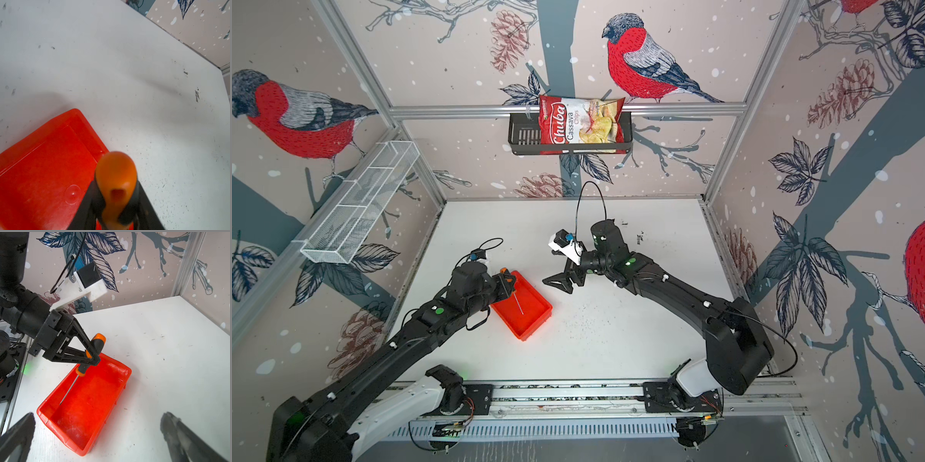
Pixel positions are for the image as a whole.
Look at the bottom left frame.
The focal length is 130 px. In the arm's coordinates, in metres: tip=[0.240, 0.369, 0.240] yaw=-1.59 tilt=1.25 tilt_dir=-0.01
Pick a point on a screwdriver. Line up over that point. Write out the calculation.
Screwdriver: pixel (96, 345)
Where the gripper would land: (101, 458)
Error right in the picture: about -0.004 m
Error up in the picture: about 0.125 m
Picture right, in the arm's axes = (cos(yaw), sin(yaw)) = (cos(-1.59), sin(-1.59)) = (-0.019, -1.000)
Picture up, in the arm's axes = (-sin(yaw), cos(yaw)) = (1.000, -0.019)
Move = error right * picture right + error up * picture up = -0.004 * (-0.019, -1.000) + 0.125 * (1.000, -0.019) = (0.125, 0.002) m
Goal = tip + move = (0.240, 0.369) + (0.125, 0.002) = (0.365, 0.371) m
Distance to move = sqrt(0.125^2 + 0.002^2) = 0.125 m
Lined up before moving (within 0.02 m)? 0.125 >= 0.02, so no
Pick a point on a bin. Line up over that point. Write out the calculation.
Bin: pixel (126, 371)
Where the gripper would land: (101, 458)
Error right in the picture: about 0.066 m
Error up in the picture: about 0.149 m
Picture right, in the arm's axes = (cos(yaw), sin(yaw)) = (cos(-1.59), sin(-1.59)) = (-0.019, -1.000)
Picture up, in the arm's axes = (-sin(yaw), cos(yaw)) = (1.000, -0.019)
Move = error right * picture right + error up * picture up = 0.066 * (-0.019, -1.000) + 0.149 * (1.000, -0.019) = (0.148, -0.069) m
Goal = tip + move = (0.240, 0.369) + (0.148, -0.069) = (0.388, 0.300) m
Distance to move = sqrt(0.148^2 + (-0.069)^2) = 0.163 m
Lined up before moving (within 0.02 m)? 0.163 >= 0.02, so no
